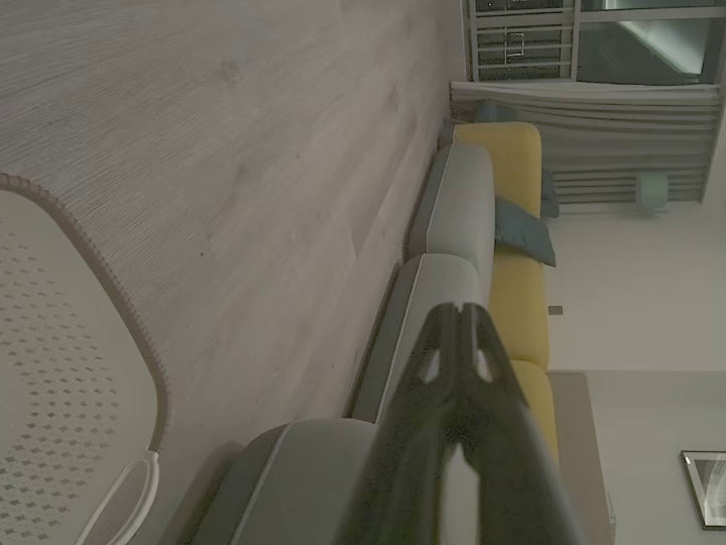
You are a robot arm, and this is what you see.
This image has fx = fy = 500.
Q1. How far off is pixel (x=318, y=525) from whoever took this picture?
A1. Depth: 27.8 in.

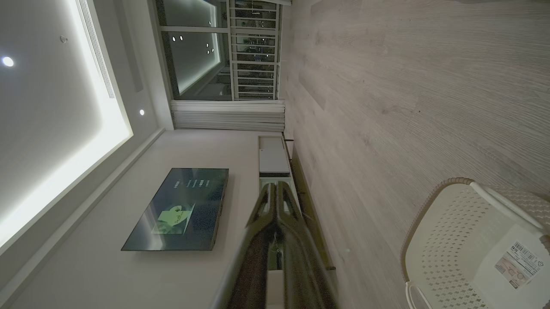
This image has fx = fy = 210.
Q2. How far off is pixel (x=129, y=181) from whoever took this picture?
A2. Depth: 101.5 in.

